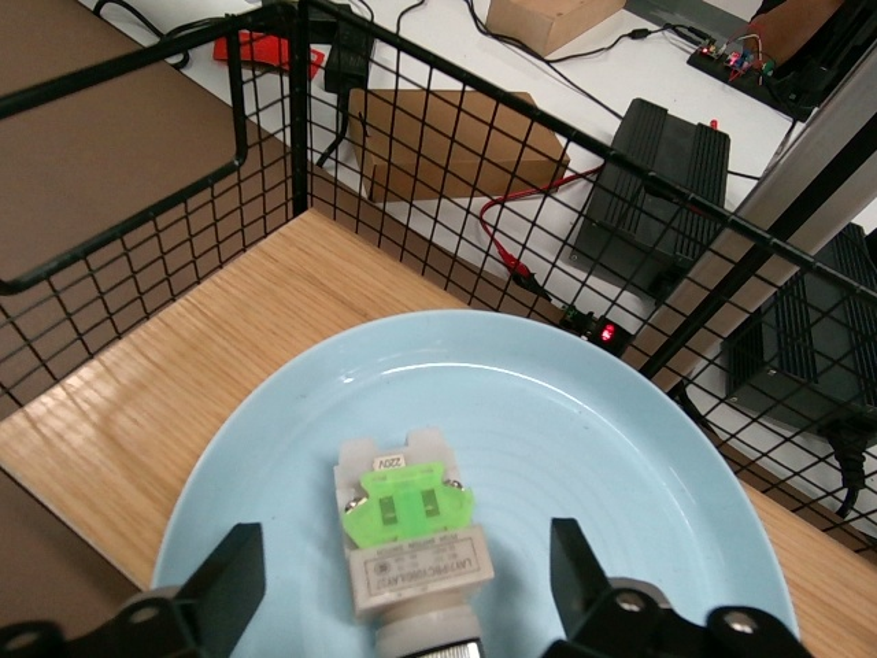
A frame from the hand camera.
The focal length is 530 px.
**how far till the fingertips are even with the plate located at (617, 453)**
Approx. 3.4 centimeters

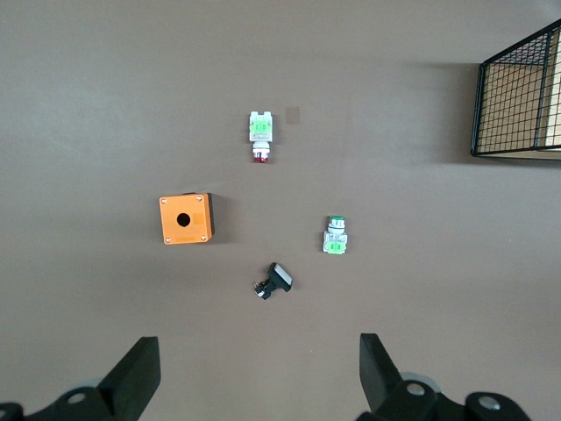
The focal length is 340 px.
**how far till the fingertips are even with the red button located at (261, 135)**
Approx. 41.7 centimeters

